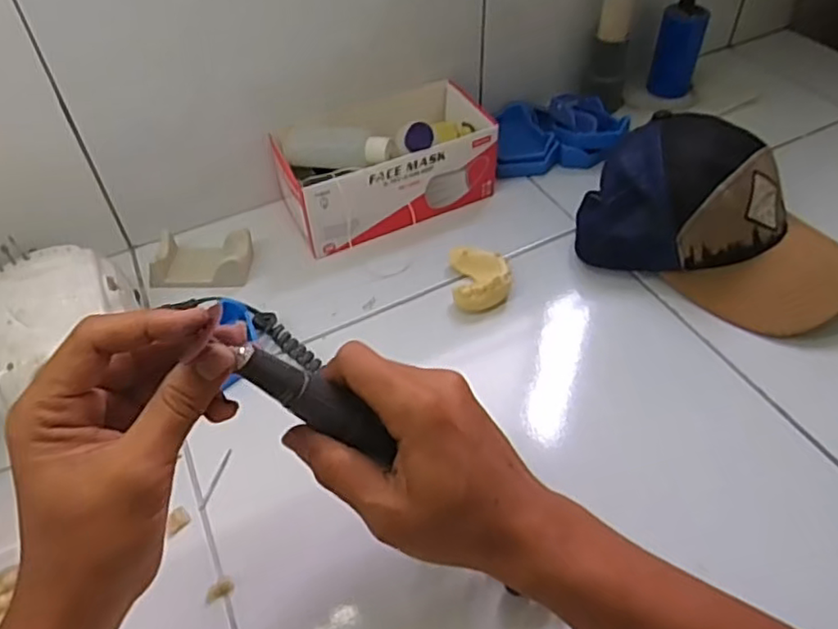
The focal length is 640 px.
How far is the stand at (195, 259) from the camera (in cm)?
59.6
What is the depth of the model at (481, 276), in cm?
56.7
